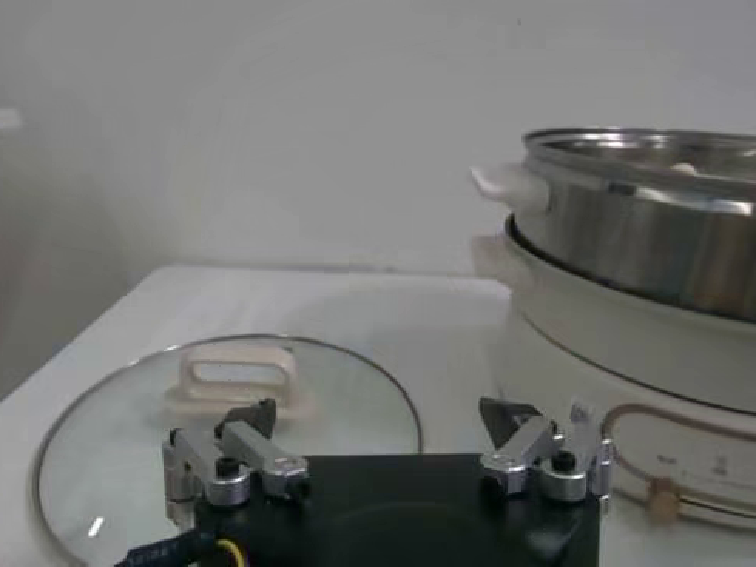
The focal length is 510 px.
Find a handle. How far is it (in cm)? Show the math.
Position in the image: (508, 184)
Edges: (479, 188), (548, 188)
Size in pixels = 548 - 479 = 69 px
True size ≈ 4.6 cm
Depth = focal length * true size / size in pixels = 510 * 4.6 / 69 = 34.0 cm
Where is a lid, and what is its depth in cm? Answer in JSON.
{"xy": [346, 413], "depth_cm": 42.1}
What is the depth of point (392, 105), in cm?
63.8
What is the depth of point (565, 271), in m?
0.325
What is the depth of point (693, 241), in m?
0.268
